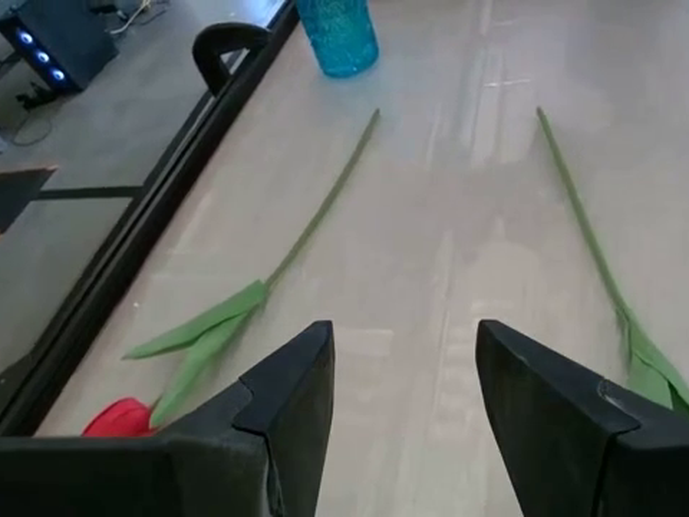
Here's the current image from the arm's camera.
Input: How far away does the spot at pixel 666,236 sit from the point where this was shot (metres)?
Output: The camera is 0.250 m from the spot at pixel 666,236.
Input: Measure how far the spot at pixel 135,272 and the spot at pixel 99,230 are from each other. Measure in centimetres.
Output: Roughly 190.0 cm in a straight line.
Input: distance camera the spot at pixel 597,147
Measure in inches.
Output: Depth: 11.9 in.
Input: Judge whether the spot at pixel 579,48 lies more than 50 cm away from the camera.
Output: no
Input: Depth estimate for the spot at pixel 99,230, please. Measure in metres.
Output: I'd say 2.052 m.
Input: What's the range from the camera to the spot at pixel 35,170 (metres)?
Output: I'd estimate 2.633 m.
